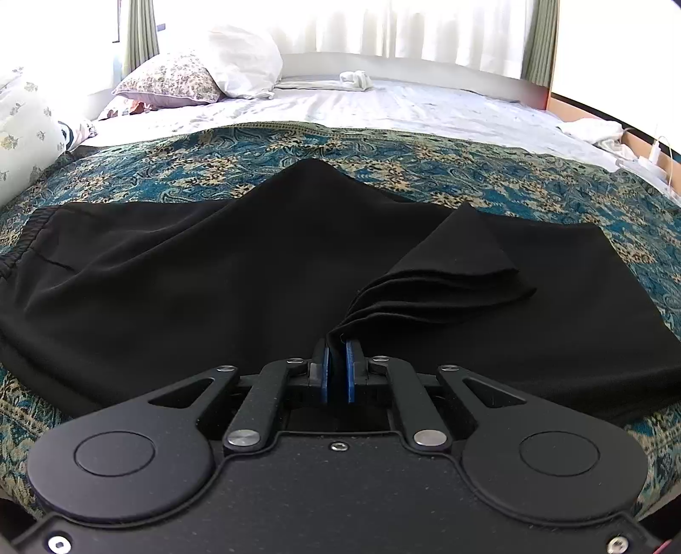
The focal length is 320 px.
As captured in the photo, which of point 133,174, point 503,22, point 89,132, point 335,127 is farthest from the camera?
point 503,22

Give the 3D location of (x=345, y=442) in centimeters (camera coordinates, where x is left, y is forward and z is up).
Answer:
(-0.2, 6.0, -3.6)

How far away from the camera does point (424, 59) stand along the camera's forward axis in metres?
1.34

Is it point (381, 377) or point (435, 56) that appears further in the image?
point (435, 56)

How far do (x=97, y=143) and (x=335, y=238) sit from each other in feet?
2.77

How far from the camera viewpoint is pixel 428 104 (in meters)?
0.92

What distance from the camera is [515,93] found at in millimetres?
1391

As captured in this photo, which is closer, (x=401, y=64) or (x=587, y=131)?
(x=587, y=131)

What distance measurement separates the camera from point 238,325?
0.18 m

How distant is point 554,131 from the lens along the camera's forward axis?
31.97 inches

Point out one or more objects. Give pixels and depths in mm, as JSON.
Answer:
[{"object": "white sheet", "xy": [383, 106], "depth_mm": 821}]

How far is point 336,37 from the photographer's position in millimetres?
1291

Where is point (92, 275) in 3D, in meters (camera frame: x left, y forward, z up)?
(0.173, 0.175, -0.004)

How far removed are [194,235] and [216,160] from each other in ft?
0.85

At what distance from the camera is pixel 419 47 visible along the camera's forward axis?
51.32 inches

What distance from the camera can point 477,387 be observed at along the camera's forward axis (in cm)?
8.4

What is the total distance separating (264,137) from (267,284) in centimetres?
38.2
